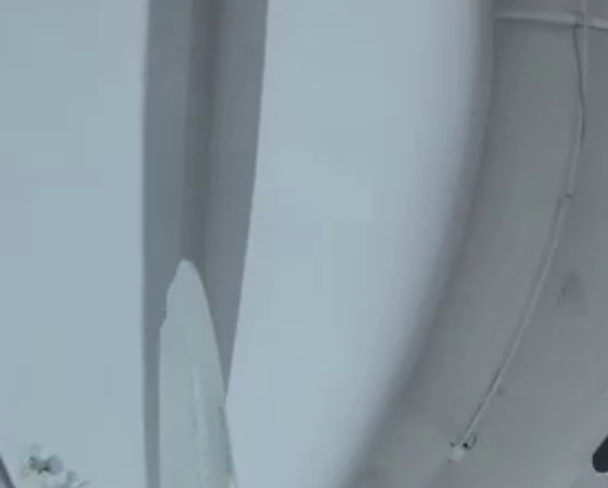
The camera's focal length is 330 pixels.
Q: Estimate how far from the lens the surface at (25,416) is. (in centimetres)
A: Maybe 47.7 centimetres.
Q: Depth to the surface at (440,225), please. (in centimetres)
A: Around 163.6 centimetres.
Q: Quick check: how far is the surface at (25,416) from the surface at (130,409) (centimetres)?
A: 29.0 centimetres
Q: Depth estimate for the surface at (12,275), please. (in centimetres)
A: I'd say 45.5 centimetres.
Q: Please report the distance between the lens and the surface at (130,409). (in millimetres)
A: The camera is 712 millimetres from the surface at (130,409).
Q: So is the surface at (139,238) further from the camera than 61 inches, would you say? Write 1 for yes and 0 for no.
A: 0
